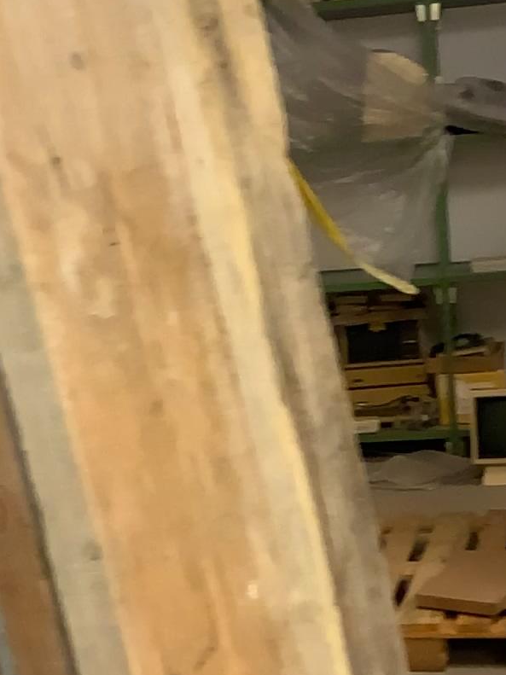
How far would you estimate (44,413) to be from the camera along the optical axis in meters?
1.00

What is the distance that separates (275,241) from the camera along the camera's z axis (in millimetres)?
1351

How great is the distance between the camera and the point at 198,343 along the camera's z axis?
3.78 feet

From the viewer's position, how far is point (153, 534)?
3.49 ft

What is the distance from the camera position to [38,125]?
1.01m

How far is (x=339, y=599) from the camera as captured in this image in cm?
134

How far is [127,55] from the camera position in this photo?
1.14 metres

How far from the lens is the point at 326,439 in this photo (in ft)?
4.68
